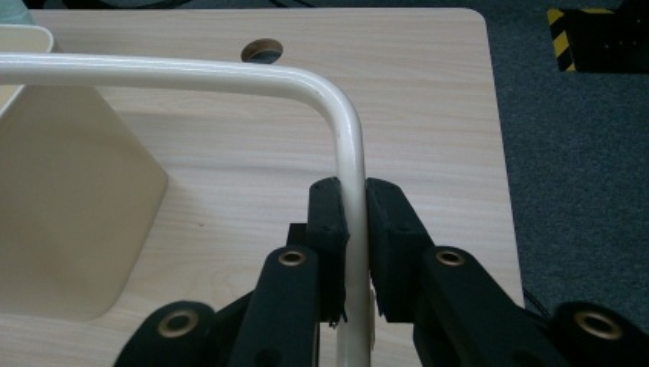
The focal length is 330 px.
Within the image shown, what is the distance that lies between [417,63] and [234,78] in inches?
11.11

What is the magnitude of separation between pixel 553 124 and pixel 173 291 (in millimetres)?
1208

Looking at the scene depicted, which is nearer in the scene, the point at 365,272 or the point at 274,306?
the point at 274,306

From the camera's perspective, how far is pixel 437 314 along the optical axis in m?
0.063

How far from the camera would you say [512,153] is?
1.028m

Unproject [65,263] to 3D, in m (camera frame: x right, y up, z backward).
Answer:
(-0.162, -0.051, -0.206)

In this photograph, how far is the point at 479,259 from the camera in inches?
9.66

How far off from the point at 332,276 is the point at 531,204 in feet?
3.446

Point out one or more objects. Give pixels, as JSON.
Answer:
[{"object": "thin white ring", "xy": [348, 164]}]

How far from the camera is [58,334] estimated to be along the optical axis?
24.7 cm

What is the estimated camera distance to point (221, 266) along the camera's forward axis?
261mm

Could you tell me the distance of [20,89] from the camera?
0.168 m

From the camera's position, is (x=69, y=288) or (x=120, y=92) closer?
(x=69, y=288)

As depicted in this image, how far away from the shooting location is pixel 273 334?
0.168 feet

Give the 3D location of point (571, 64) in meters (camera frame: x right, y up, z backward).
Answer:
(0.879, 0.420, -1.170)

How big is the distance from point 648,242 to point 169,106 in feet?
3.817

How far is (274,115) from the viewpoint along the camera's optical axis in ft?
1.101

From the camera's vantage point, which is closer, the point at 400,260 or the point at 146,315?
the point at 400,260
